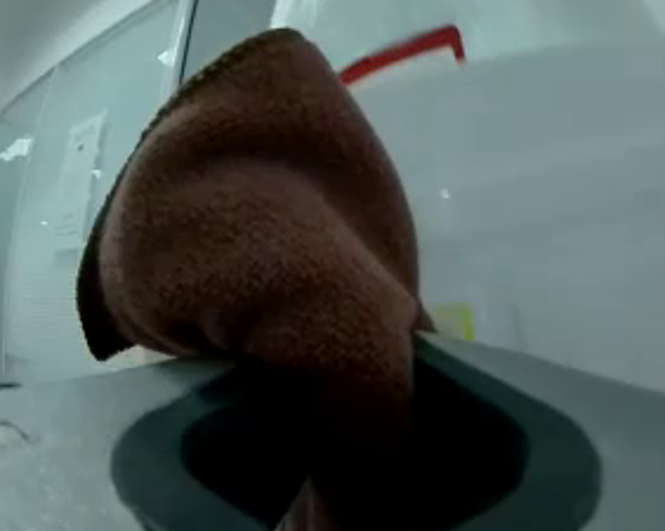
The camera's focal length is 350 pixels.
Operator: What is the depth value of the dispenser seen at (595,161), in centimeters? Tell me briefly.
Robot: The camera is separated from the dispenser seen at (595,161) by 10.3 cm.
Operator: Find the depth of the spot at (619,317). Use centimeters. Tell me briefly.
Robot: From the lens, the spot at (619,317) is about 9.9 cm away.
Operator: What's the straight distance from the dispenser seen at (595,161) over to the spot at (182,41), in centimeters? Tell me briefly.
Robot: distance from the dispenser seen at (595,161) to the spot at (182,41) is roughly 171.4 cm
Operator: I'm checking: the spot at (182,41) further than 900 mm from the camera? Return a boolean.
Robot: True
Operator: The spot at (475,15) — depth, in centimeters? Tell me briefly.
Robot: The depth of the spot at (475,15) is 15.9 cm.
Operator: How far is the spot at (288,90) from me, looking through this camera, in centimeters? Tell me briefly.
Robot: Along the camera's viewing axis, the spot at (288,90) is 8.2 cm out.
